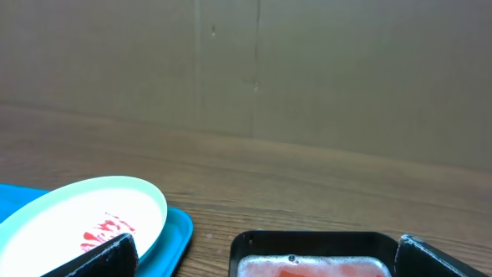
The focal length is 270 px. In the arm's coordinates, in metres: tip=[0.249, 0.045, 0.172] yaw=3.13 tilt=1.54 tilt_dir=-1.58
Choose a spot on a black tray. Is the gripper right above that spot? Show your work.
Black tray: pixel (313, 245)
Going straight down, the gripper lands: below the picture
Offset right in the picture: about 0.064 m
Offset up in the picture: about 0.164 m
Picture right, in the arm's axes = (cos(yaw), sin(yaw)) = (cos(3.13), sin(3.13)) = (-1.000, 0.012)
Picture up, in the arm's axes = (-sin(yaw), cos(yaw)) = (-0.012, -1.000)
Move = offset right * picture right + offset up * picture up = 0.064 * (-1.000, 0.012) + 0.164 * (-0.012, -1.000) = (-0.066, -0.163) m
New position = tip + move = (0.249, 0.045) + (-0.066, -0.163) = (0.183, -0.118) m
Length of the move = sqrt((-0.066)^2 + (-0.163)^2) = 0.176 m
Lined up (within 0.02 m)? 0.176 >= 0.02, so no
